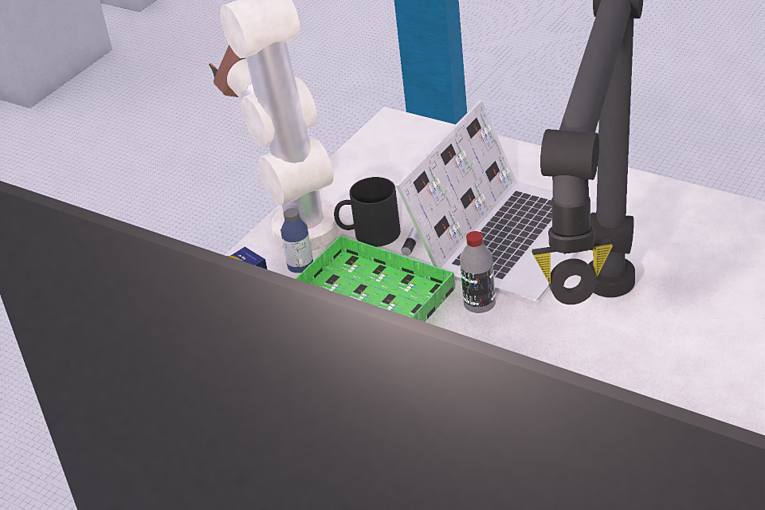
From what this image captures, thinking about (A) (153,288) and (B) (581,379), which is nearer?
(B) (581,379)

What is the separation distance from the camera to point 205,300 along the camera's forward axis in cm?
192.9

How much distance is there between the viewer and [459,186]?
267.5cm

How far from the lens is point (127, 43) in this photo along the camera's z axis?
200.55 inches

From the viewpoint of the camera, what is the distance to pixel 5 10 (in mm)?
4571

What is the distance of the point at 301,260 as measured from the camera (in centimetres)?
265.9

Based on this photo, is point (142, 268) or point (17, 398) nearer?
point (142, 268)

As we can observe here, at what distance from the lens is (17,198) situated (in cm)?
204.7

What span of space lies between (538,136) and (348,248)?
1.754m

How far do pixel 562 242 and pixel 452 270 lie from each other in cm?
59.4

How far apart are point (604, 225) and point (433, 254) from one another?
0.344 metres

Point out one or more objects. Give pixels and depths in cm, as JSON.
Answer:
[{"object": "bottle", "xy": [477, 275], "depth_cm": 247.1}, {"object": "laptop", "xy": [483, 202], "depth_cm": 273.1}]

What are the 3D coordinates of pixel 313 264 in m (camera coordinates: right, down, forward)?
(-0.133, 0.019, 2.636)

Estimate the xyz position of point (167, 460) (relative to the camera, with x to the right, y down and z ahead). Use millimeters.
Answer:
(-357, 342, 2267)

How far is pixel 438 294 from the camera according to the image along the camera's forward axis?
2.538 metres

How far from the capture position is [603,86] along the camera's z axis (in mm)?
2088

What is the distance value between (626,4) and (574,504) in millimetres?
896

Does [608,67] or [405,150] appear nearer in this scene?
[608,67]
